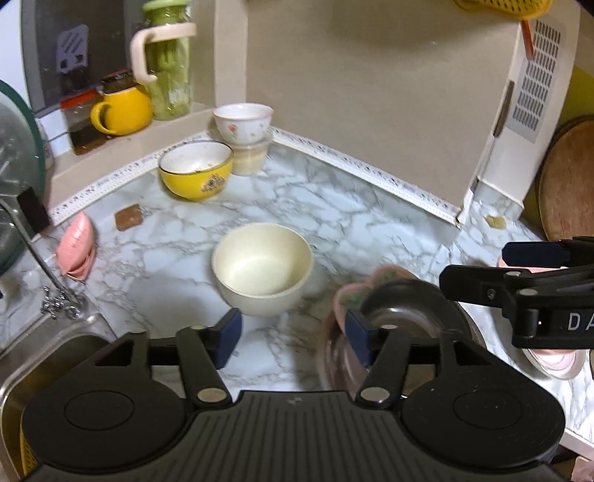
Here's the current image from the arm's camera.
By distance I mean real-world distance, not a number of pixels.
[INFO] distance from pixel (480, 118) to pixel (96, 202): 60.4 centimetres
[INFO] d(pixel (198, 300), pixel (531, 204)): 71.3 centimetres
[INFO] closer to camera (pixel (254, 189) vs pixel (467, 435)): pixel (467, 435)
